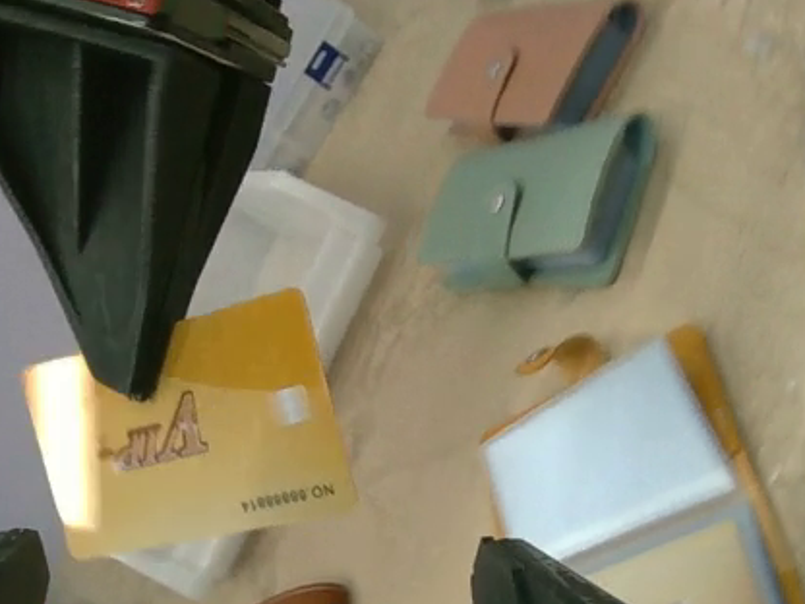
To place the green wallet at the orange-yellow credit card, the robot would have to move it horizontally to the left in the image.
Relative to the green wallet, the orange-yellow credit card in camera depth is closer.
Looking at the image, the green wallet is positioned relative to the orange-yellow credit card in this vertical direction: up.
